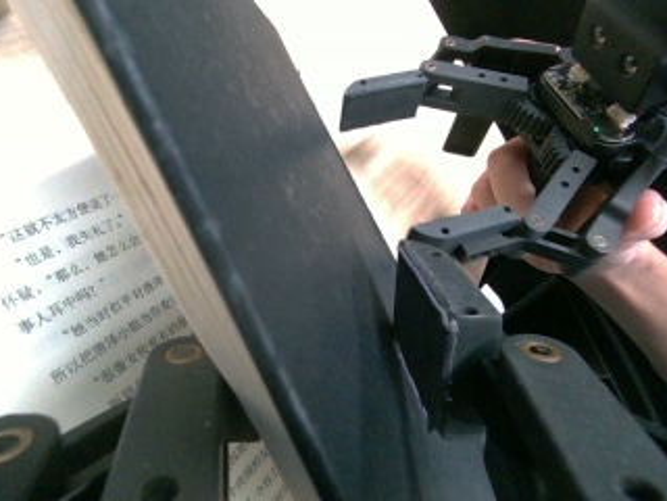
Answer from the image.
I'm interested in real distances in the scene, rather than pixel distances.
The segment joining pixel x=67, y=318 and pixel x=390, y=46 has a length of 32 cm.
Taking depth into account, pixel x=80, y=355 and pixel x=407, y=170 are 24 cm apart.
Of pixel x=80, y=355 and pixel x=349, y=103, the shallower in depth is pixel x=80, y=355.
